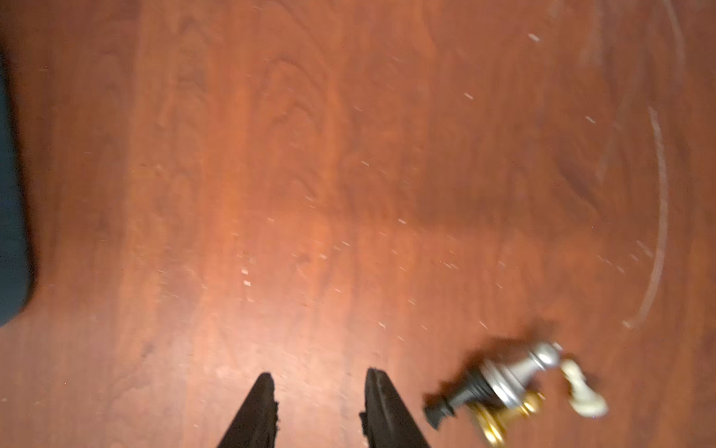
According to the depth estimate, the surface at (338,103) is 200 mm from the camera.
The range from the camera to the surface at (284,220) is 204 mm.
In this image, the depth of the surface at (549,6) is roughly 193 mm.
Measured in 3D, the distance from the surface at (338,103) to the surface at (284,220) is 81 mm.
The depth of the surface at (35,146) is 209 mm.
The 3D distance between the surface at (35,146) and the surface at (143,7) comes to 129 mm.
